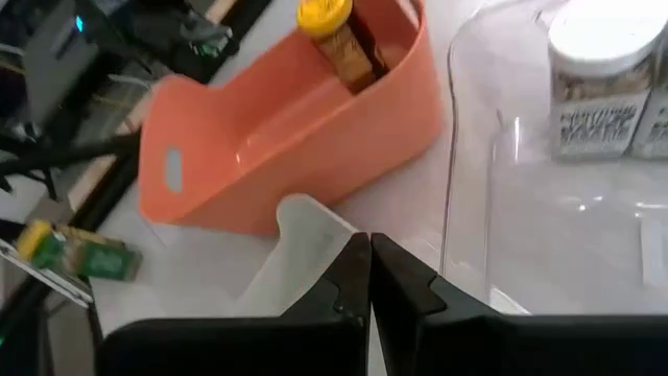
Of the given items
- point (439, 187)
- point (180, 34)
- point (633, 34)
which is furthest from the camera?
point (180, 34)

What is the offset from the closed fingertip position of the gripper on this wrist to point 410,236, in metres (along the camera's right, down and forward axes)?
(0.046, 0.022, 0.178)

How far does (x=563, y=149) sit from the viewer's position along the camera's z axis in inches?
9.11

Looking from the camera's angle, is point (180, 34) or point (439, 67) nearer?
point (439, 67)

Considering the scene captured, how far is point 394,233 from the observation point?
0.971 feet

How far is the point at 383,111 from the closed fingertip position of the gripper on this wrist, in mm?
137

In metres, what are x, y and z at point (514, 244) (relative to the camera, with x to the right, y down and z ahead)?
(0.124, 0.041, 0.246)

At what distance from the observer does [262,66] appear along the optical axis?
0.364 m

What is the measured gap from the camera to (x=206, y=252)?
0.413m

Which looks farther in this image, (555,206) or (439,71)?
(439,71)

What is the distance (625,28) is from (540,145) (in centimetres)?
11.8

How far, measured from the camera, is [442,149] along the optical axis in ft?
0.993

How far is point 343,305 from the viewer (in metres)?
0.061

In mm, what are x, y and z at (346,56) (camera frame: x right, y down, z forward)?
(2, -123, 315)

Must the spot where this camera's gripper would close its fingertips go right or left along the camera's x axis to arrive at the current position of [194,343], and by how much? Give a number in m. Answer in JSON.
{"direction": "left", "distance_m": 0.026}

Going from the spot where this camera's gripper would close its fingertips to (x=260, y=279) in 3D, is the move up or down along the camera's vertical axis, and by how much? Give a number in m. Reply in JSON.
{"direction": "down", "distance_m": 0.056}

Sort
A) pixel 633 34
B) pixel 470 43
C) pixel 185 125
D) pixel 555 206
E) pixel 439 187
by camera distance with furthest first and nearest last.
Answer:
pixel 185 125 > pixel 470 43 > pixel 439 187 > pixel 555 206 > pixel 633 34

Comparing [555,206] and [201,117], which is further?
[201,117]

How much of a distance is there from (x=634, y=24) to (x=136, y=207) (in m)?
0.618

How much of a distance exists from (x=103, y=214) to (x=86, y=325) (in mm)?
185

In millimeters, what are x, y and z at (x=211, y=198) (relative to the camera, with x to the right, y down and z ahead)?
(-95, 7, 242)

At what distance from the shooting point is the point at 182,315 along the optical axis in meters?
0.410

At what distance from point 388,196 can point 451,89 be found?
0.120 m

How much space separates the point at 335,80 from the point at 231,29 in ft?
0.932

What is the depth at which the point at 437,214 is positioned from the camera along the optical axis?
28.2 centimetres

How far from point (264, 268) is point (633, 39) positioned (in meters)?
0.268

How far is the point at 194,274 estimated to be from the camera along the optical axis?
408 mm
